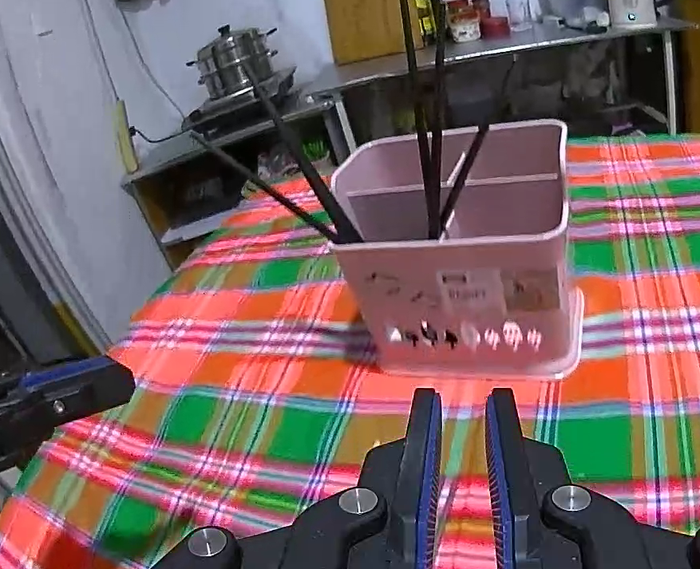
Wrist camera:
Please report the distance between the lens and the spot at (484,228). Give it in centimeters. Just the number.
30

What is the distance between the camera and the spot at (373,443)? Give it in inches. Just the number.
12

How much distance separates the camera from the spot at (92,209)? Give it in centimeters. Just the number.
135

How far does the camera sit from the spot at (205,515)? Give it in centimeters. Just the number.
30

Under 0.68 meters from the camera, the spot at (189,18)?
No

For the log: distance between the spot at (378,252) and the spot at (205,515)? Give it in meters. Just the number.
0.21

